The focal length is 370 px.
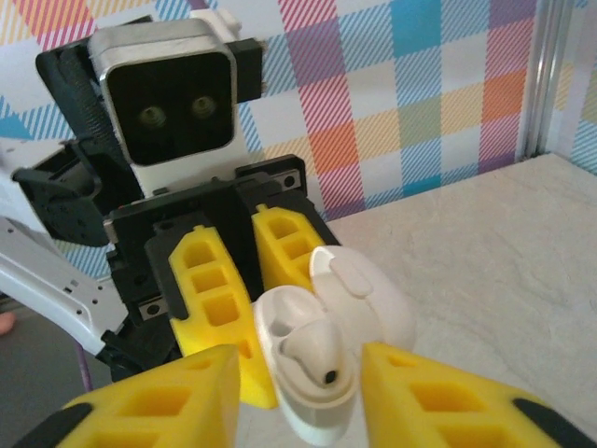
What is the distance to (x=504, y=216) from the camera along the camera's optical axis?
62.0 cm

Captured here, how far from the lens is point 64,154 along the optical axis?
0.27 meters

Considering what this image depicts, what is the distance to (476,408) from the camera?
0.06 m

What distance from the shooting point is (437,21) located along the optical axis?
0.61m

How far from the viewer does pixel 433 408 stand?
72mm

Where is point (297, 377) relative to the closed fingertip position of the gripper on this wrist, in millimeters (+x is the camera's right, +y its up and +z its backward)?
(-1, -4, -1)

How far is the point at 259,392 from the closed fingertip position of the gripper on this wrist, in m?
0.02

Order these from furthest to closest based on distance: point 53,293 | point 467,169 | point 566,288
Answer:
point 467,169 → point 566,288 → point 53,293

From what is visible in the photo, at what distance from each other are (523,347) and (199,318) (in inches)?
18.09

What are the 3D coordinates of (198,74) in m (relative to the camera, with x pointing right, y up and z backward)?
(-0.031, 0.049, -0.118)

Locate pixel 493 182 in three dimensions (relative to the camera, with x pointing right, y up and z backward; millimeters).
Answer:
(383, 82, -698)

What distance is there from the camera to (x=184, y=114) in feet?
0.42

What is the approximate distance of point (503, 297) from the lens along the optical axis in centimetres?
49.7

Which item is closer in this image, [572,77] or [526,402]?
[526,402]

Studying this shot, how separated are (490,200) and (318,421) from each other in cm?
67.4

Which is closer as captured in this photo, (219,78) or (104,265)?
(219,78)

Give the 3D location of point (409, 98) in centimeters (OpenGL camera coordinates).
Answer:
(21.3, 23.5, -67.5)

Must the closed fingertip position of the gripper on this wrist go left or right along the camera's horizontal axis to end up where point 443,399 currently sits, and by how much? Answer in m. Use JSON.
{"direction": "right", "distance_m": 0.028}

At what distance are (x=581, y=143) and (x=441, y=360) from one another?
52.4cm

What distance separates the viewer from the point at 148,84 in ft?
0.37

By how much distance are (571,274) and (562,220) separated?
0.397 feet

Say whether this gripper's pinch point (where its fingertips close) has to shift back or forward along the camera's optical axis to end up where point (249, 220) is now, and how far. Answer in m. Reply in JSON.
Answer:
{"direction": "forward", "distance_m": 0.057}

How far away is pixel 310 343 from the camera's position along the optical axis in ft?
0.33

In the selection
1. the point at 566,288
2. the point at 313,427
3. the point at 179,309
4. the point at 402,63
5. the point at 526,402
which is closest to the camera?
the point at 526,402

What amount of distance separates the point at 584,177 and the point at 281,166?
2.306 ft

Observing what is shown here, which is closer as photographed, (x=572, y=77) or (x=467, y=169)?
(x=572, y=77)

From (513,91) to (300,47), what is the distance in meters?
0.44
